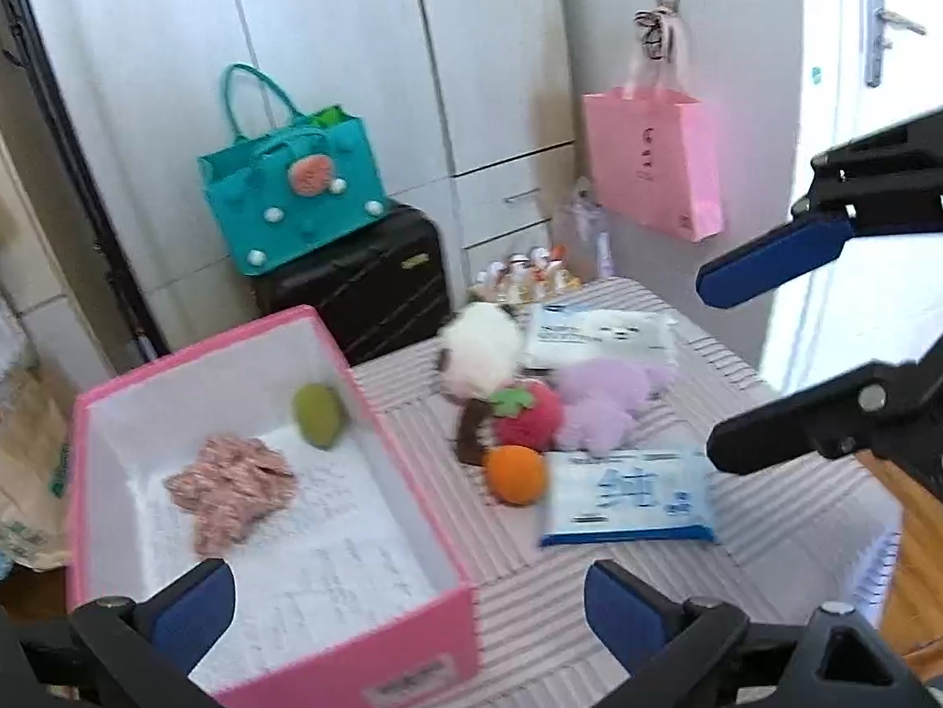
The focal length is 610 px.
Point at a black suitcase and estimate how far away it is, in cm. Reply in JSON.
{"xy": [368, 282], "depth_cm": 106.7}
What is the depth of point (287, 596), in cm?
40.1
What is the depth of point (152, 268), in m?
1.098
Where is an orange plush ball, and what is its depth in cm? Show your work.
Pixel: (515, 474)
Edges: (483, 476), (547, 476)
Apparent size = 547 − 483 = 64 px
True size ≈ 4.5 cm
Depth = focal length × true size ÷ apparent size = 610 × 4.5 ÷ 64 = 42.9 cm
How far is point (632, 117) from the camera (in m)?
0.996
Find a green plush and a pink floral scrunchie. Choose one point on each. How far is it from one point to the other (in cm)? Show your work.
Green plush: at (319, 414), depth ≈ 49.3 cm
Pink floral scrunchie: at (230, 486), depth ≈ 43.4 cm
Difference across the image ≈ 8.0 cm
Depth difference = 49.3 − 43.4 = 5.9 cm
Distance = √(difference across the image² + depth difference²) = √(8.0² + 5.9²) = 9.9 cm
